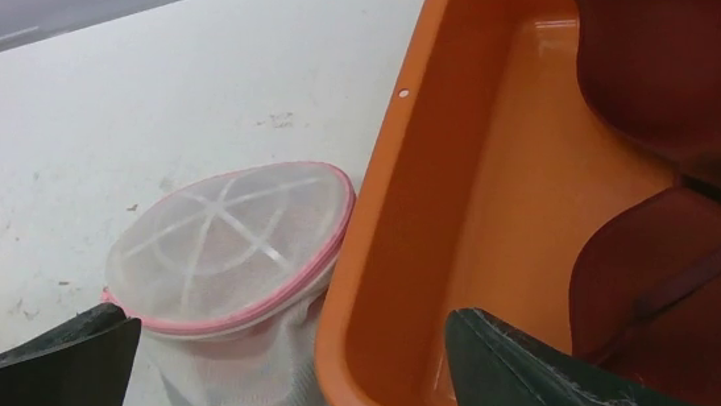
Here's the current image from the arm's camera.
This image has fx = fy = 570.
| the orange bin located at [390, 194] L/R of the fingertips | Right |
| the dark red bra located at [693, 62] offset left or right of the fingertips | Right by 24cm |
| the orange bin located at [390, 194] ahead of fingertips along the gripper's pointing direction | 14cm |
| gripper advance needed to reach the dark red bra located at [693, 62] | 22cm |
